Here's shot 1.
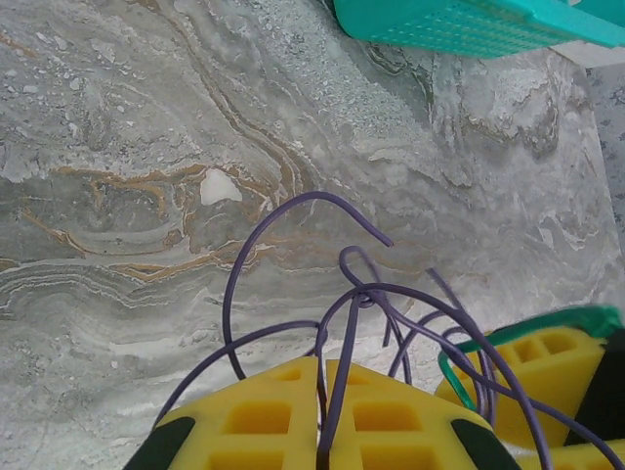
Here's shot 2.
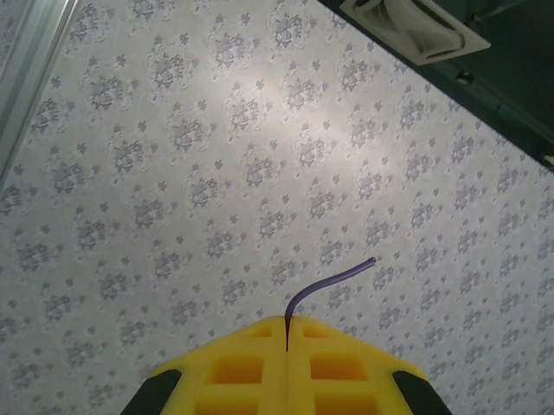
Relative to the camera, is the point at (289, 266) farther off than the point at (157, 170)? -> Yes.
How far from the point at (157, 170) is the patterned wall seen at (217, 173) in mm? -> 86
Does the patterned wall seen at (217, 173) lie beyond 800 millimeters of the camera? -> No.
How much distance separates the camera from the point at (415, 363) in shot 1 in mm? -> 259
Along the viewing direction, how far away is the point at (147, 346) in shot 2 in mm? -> 554
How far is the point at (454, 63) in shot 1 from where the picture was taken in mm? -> 330
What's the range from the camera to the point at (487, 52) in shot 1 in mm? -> 318
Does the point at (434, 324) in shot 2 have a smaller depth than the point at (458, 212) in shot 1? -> No.
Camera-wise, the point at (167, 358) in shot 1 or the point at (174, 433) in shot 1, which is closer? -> point at (174, 433) in shot 1
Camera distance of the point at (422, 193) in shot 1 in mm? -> 283
